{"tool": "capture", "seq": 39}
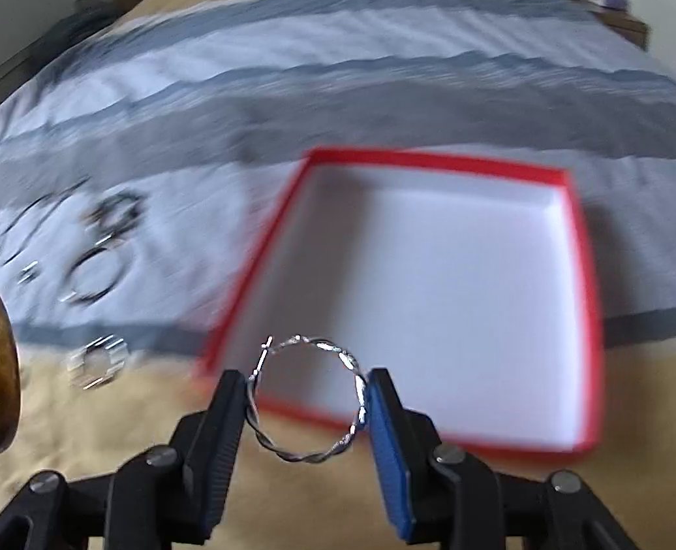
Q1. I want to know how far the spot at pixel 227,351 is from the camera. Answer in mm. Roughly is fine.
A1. 220 millimetres

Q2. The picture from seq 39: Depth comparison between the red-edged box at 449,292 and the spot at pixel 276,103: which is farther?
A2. the spot at pixel 276,103

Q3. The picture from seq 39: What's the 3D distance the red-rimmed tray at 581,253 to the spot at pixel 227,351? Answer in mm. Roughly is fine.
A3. 224 millimetres

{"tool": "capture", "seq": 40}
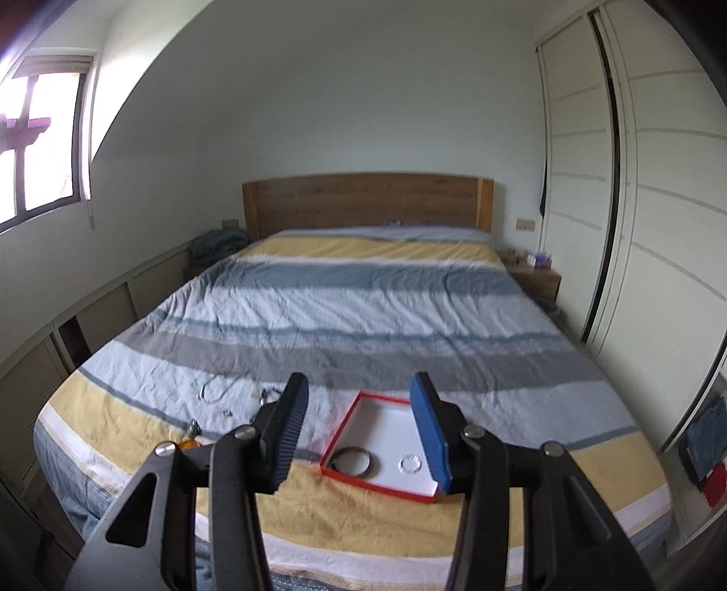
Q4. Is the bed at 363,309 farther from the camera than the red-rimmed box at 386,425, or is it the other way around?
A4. the bed

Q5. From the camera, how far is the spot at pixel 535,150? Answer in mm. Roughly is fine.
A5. 1546 millimetres

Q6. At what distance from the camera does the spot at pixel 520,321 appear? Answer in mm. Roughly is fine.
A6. 884 millimetres

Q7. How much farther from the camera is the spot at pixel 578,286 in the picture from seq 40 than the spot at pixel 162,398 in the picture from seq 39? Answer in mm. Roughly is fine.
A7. 1163 millimetres

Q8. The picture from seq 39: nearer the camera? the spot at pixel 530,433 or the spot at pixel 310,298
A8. the spot at pixel 530,433

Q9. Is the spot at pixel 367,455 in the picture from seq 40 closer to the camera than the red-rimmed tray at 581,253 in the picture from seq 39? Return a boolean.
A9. false

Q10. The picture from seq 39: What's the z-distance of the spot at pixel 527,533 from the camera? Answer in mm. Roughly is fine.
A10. 64 millimetres

